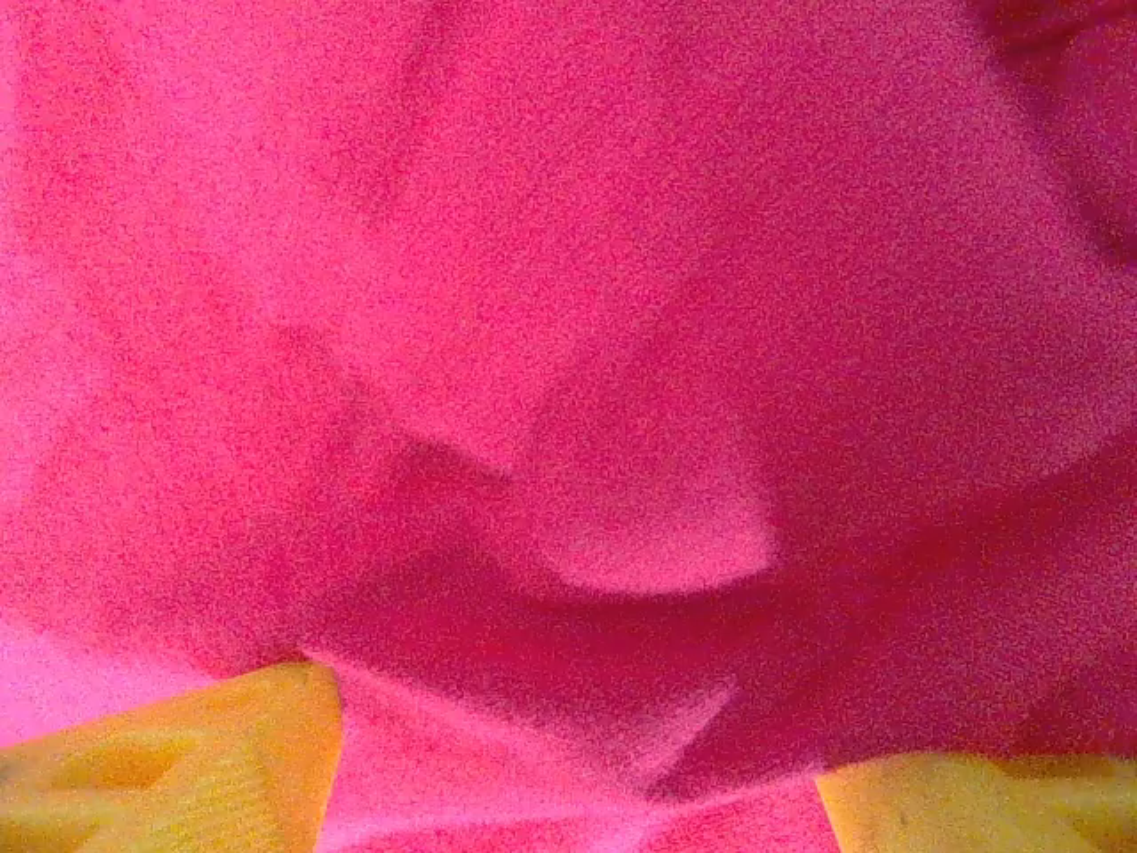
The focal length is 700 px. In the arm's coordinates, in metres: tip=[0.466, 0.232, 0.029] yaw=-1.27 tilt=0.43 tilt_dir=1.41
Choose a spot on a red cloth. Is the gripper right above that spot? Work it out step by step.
Red cloth: at (755, 285)
Spot straight below the gripper: (578, 690)
Error right in the picture: about 0.021 m
Error up in the picture: about 0.053 m
Picture right, in the arm's axes = (cos(yaw), sin(yaw)) = (cos(-1.27), sin(-1.27)) = (0.296, -0.955)
Picture up, in the arm's axes = (-sin(yaw), cos(yaw)) = (0.955, 0.296)
Move = error right * picture right + error up * picture up = 0.021 * (0.296, -0.955) + 0.053 * (0.955, 0.296) = (0.057, -0.004) m
Target = tip + move = (0.466, 0.232) + (0.057, -0.004) = (0.523, 0.228) m
Length of the move = sqrt(0.057^2 + (-0.004)^2) = 0.057 m
Lined up (within 0.02 m)? 0.057 >= 0.02, so no
